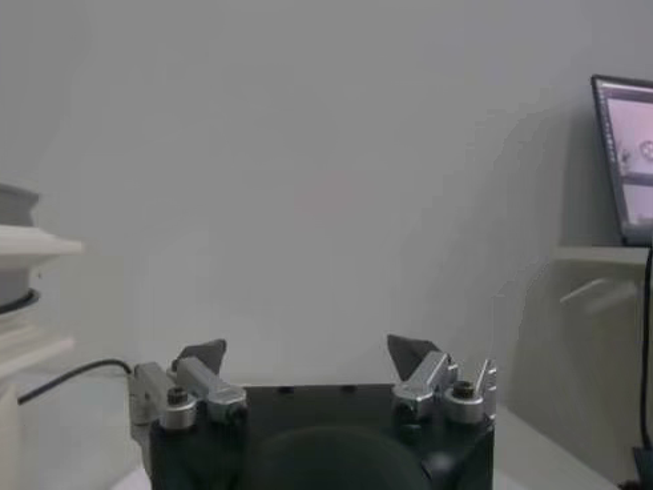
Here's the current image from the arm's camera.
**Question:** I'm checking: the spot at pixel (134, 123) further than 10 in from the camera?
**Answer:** yes

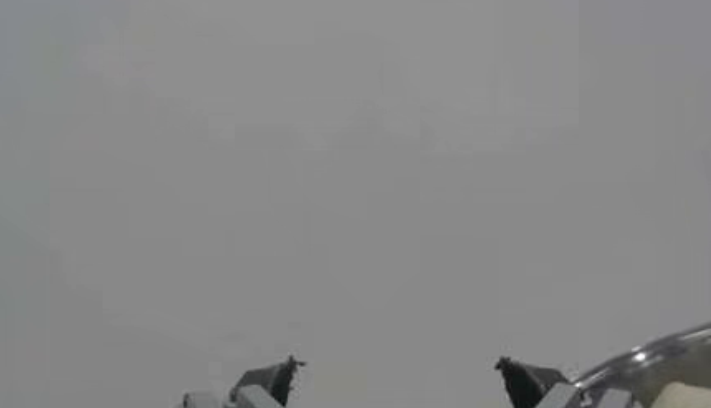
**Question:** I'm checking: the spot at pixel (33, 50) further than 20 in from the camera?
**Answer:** yes

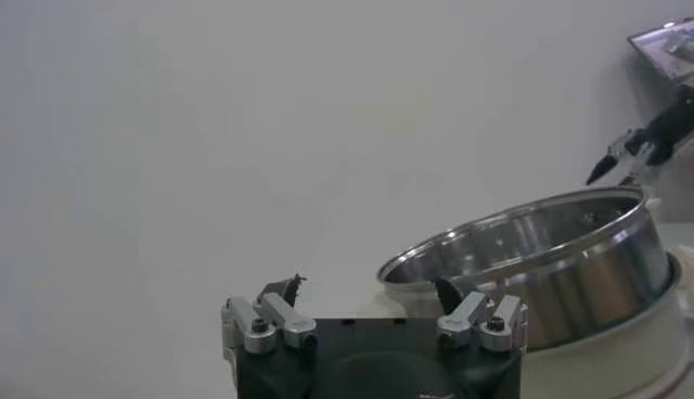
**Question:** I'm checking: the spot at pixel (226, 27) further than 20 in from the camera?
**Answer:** yes

